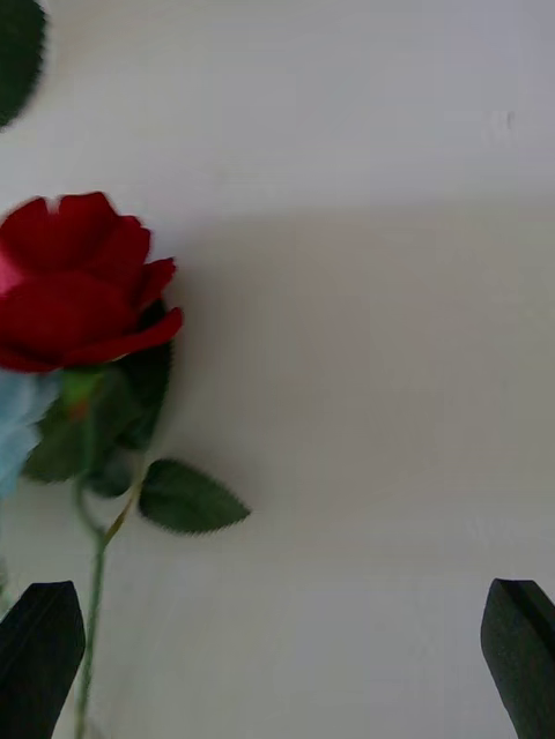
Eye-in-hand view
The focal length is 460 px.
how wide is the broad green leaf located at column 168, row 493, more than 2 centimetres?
Yes
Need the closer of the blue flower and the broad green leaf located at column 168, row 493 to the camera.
The blue flower
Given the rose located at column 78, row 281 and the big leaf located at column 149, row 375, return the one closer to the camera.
The rose
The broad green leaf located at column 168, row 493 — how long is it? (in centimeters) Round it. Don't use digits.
Five centimetres
